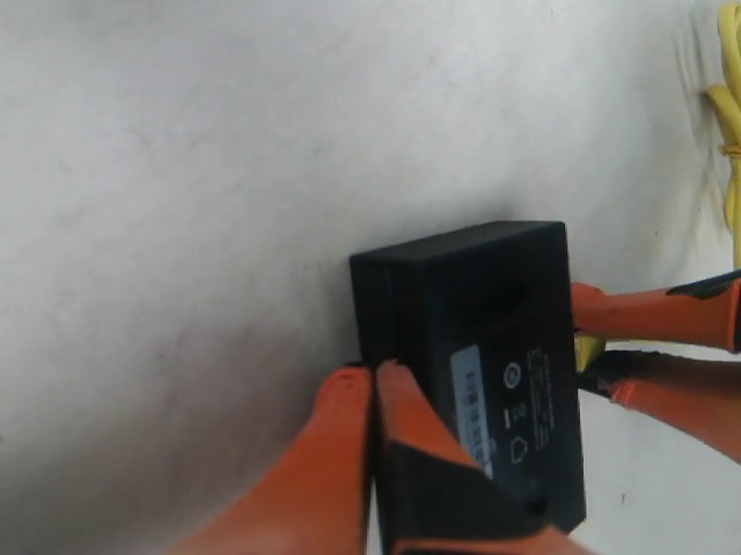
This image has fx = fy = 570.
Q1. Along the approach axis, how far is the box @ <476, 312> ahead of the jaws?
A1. 0.8cm

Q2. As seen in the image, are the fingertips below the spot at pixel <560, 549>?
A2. no

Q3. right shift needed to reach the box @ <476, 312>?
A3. yes

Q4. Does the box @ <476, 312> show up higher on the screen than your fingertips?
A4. yes

